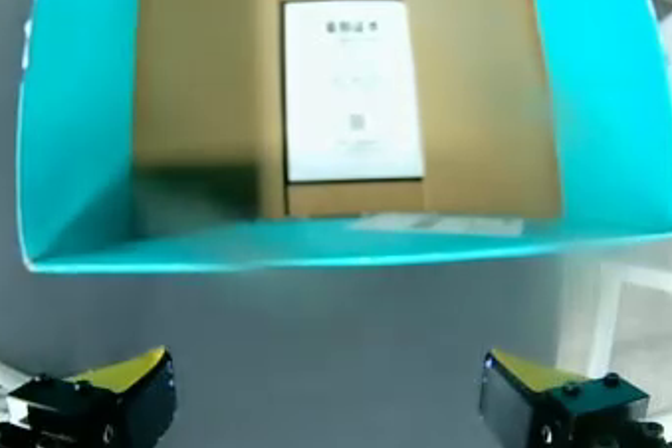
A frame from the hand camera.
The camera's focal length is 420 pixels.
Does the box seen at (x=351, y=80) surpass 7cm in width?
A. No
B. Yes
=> B.
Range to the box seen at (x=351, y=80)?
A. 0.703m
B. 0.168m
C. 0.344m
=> C.
